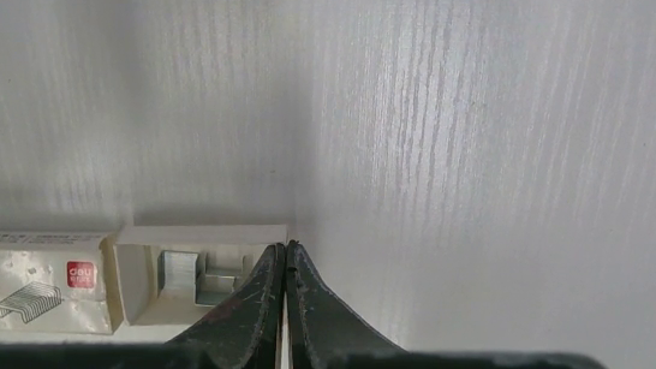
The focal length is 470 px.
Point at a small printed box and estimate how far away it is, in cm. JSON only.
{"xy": [13, 281], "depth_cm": 14.8}
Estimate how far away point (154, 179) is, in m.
0.15
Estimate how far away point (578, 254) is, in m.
0.16
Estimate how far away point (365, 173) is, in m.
0.15
